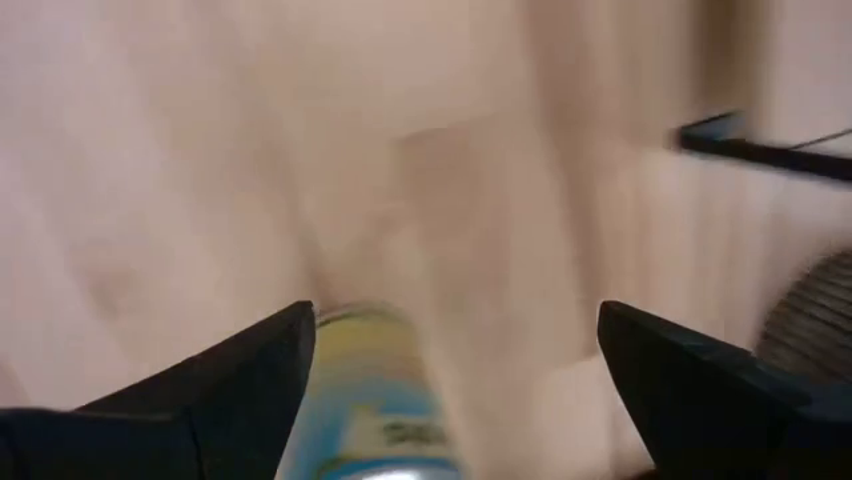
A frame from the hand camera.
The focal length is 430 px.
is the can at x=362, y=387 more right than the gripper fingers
No
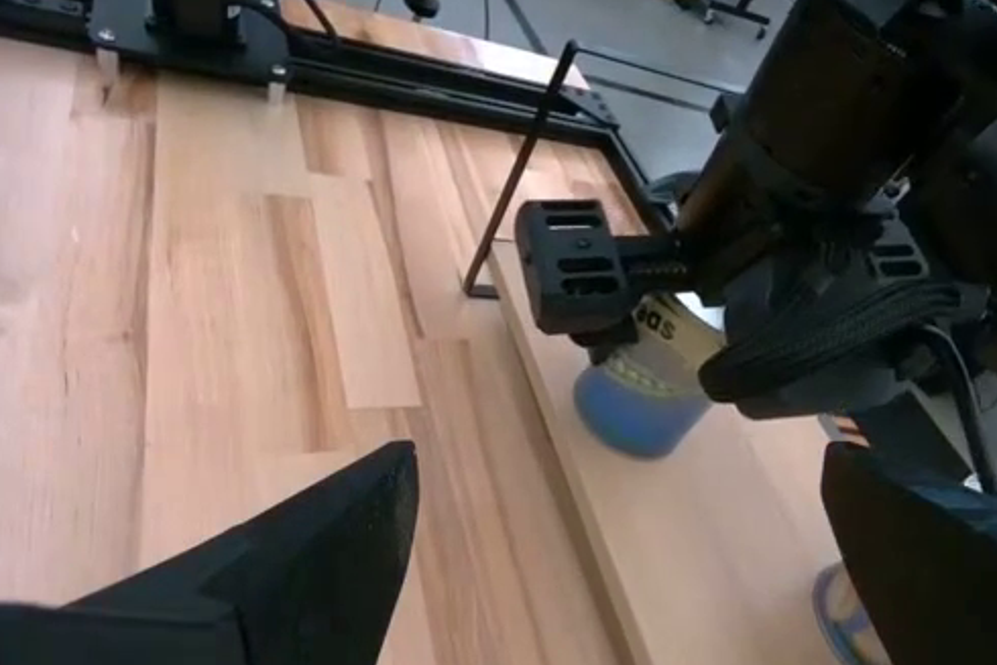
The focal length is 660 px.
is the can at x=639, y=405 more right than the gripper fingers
Yes
